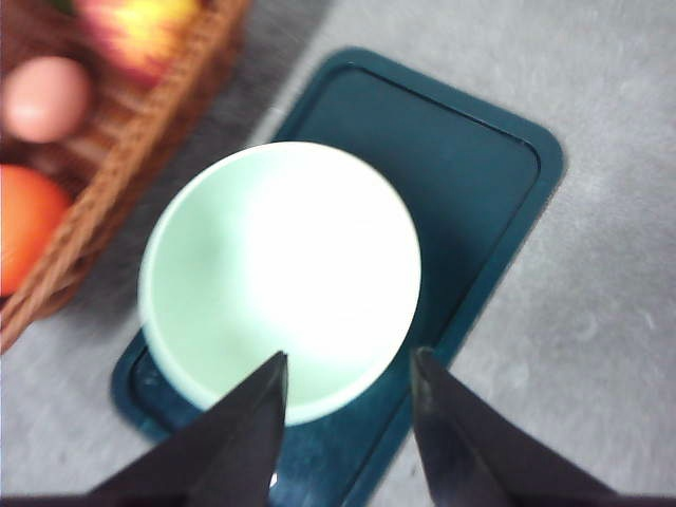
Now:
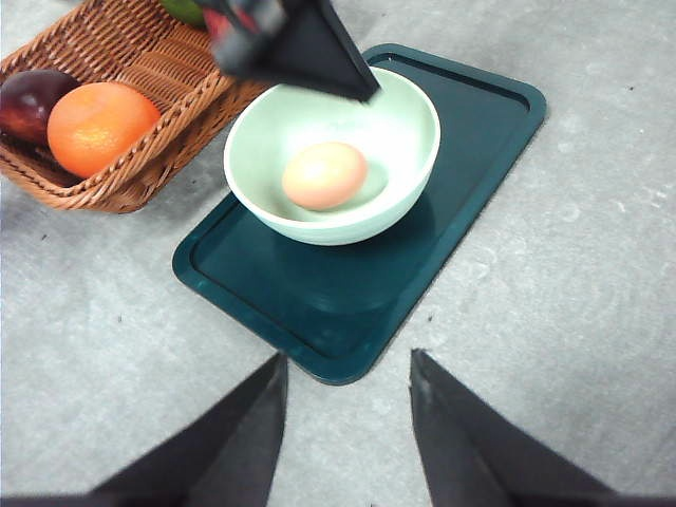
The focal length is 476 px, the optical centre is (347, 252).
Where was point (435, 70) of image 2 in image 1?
[418, 93]
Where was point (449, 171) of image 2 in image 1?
[435, 262]
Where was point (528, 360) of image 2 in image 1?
out of view
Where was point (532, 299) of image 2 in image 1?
hidden
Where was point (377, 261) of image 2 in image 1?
hidden
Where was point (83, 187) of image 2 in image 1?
out of view
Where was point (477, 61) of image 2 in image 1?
[475, 75]
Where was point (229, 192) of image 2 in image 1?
hidden
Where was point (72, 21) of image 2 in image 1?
out of view
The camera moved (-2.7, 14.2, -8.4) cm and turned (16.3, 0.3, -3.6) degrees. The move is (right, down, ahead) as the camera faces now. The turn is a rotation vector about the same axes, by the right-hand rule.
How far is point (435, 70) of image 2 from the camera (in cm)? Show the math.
In image 1: (418, 93)
Lens distortion: small
With the camera's turn undone = (418, 93) rotated by (-16.3, -0.3, 3.6) degrees = (417, 238)
Disparity in y = 238 - 70 = 168 px
Pixels from centre = 238 - 252 = -14 px
Depth = (focal length * move down - pixels from centre * move ahead) / disparity = (476 * 14.2 - (-14) * (-8.4)) / 168 = (6759.2 - 117.6) / 168 = 6641.6 / 168 = 39.5 cm
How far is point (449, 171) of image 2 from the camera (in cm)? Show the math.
In image 1: (435, 262)
Lens distortion: small
With the camera's turn undone = (435, 262) rotated by (-16.3, -0.3, 3.6) degrees = (431, 408)
Disparity in y = 408 - 171 = 237 px
Pixels from centre = 408 - 252 = 156 px
Depth = (focal length * move down - pixels from centre * move ahead) / disparity = (476 * 14.2 - 156 * (-8.4)) / 237 = (6759.2 - (-1310.4)) / 237 = 8069.6 / 237 = 34.0 cm
